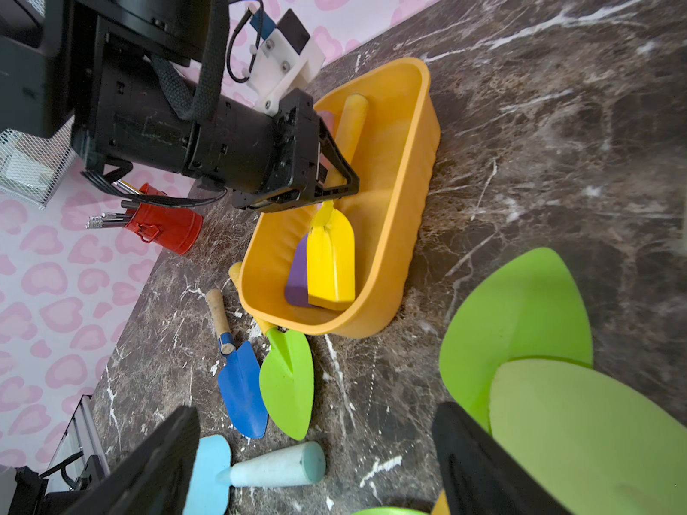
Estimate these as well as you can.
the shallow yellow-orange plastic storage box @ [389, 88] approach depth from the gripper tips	26.2 cm
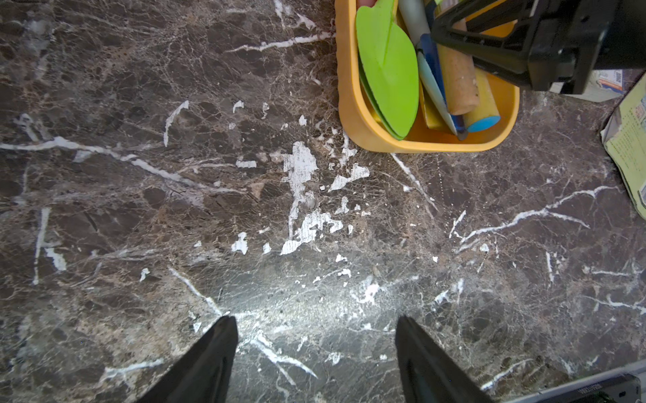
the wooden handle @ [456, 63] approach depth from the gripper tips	14.9 cm
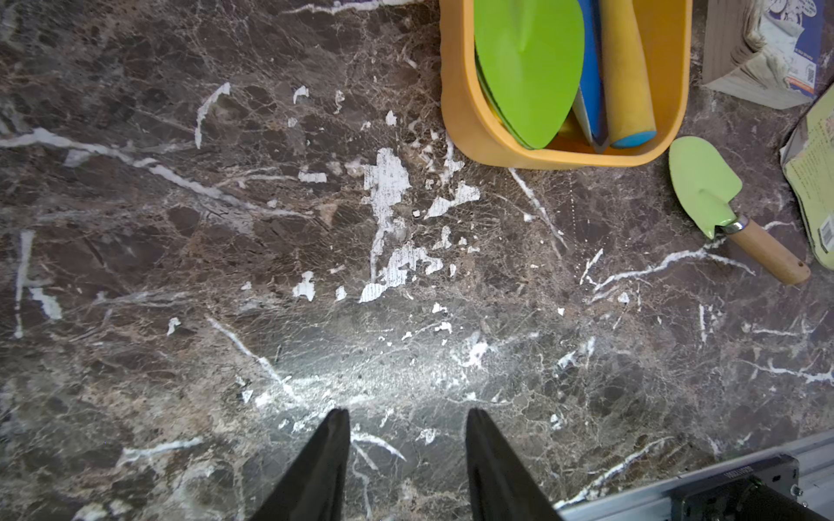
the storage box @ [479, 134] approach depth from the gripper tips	12.4 cm
